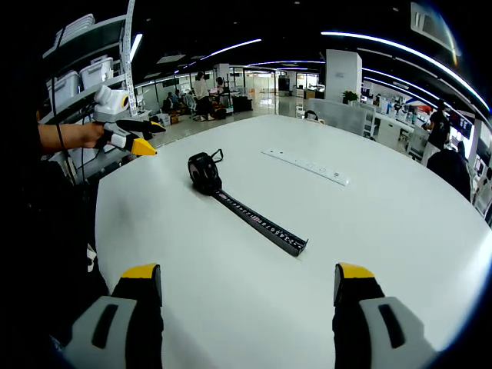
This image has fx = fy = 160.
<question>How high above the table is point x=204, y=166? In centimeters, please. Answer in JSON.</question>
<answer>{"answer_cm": 6.8}</answer>
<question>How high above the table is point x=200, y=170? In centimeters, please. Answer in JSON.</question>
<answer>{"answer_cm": 6.2}</answer>
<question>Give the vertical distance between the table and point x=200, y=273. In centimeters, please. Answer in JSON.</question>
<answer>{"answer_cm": 0.0}</answer>
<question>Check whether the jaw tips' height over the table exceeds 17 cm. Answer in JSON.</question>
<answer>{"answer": false}</answer>
